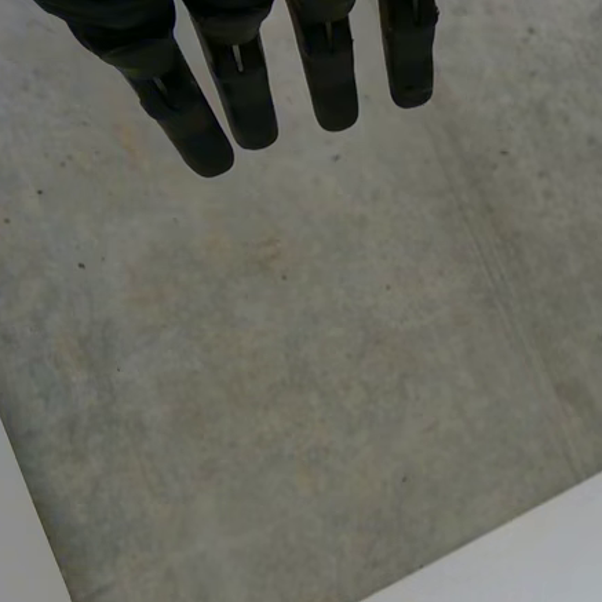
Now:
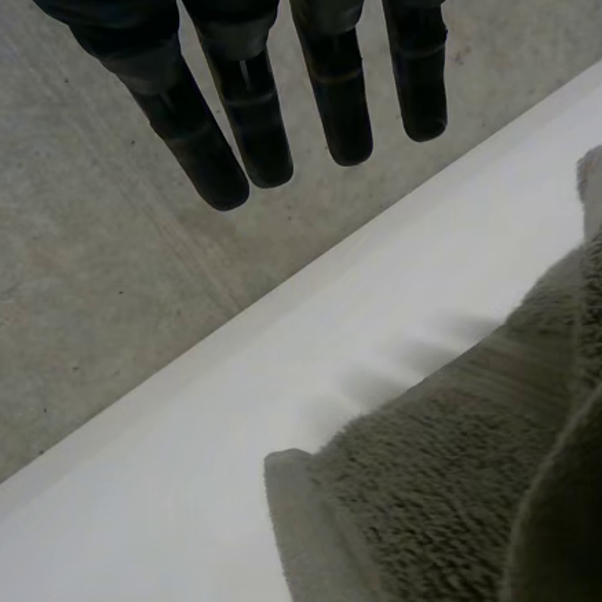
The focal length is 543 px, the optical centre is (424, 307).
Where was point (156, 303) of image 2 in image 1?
[527, 457]
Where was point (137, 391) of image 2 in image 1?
[506, 531]
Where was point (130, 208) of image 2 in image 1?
[524, 376]
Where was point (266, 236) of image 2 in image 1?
out of view
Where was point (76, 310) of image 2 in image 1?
[471, 451]
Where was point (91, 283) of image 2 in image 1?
[486, 430]
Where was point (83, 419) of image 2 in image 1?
[455, 545]
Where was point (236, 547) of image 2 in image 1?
out of view
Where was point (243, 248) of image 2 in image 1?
[598, 422]
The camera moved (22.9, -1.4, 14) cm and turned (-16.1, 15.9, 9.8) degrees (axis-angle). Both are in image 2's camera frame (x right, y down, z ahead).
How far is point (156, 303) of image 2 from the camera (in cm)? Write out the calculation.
Same point in image 1: (527, 457)
Lens distortion: small
With the camera's turn undone = (527, 457) rotated by (16.1, -15.9, -9.8) degrees = (384, 293)
Shift in x = 384 - 156 = 228 px
Pixels from centre = 384 - 424 = -40 px
Depth = (focal length · move right - pixels from centre · move ahead) / shift = (543 · 22.9 - (-40) · 14) / 228 = (12434.7 - (-560)) / 228 = 12994.7 / 228 = 57.0 cm
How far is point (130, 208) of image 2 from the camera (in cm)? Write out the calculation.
Same point in image 1: (524, 376)
Lens distortion: small
With the camera's turn undone = (524, 376) rotated by (16.1, -15.9, -9.8) degrees = (369, 217)
Shift in x = 369 - 130 = 239 px
Pixels from centre = 369 - 424 = -55 px
Depth = (focal length · move right - pixels from centre · move ahead) / shift = (543 · 22.9 - (-55) · 14) / 239 = (12434.7 - (-770)) / 239 = 13204.7 / 239 = 55.2 cm
